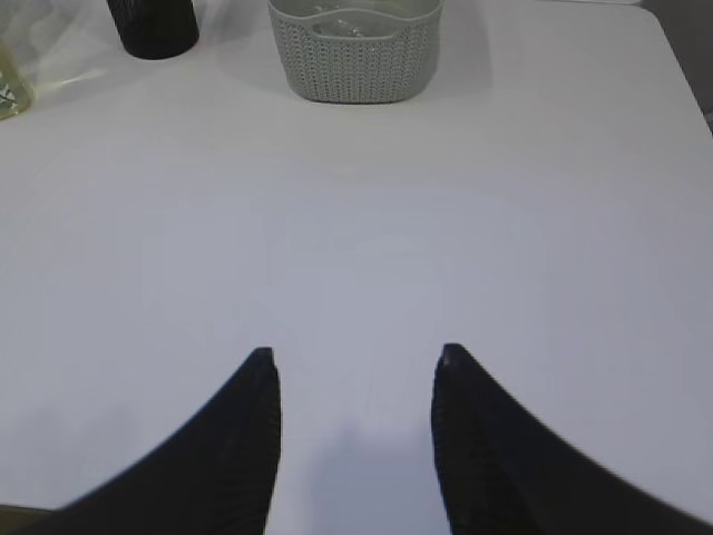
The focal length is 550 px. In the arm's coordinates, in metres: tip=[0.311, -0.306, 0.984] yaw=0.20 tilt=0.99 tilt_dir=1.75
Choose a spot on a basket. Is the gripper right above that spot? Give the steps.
Basket: at (354, 50)
Spot straight below the gripper: (338, 500)
Offset right in the picture ≈ 0.013 m
Offset up in the picture ≈ 0.339 m
Picture right, in the arm's axes = (cos(yaw), sin(yaw)) = (cos(0.20), sin(0.20)) = (0.980, 0.199)
Picture up, in the arm's axes = (-sin(yaw), cos(yaw)) = (-0.199, 0.980)
Move = offset right · picture right + offset up · picture up = 0.013 · (0.980, 0.199) + 0.339 · (-0.199, 0.980) = (-0.055, 0.335) m
Goal = tip + move = (0.311, -0.306) + (-0.055, 0.335) = (0.256, 0.029) m
Length of the move = √((-0.055)² + 0.335²) = 0.339 m
Lined up (within 0.02 m)? 0.339 ≥ 0.02, so no
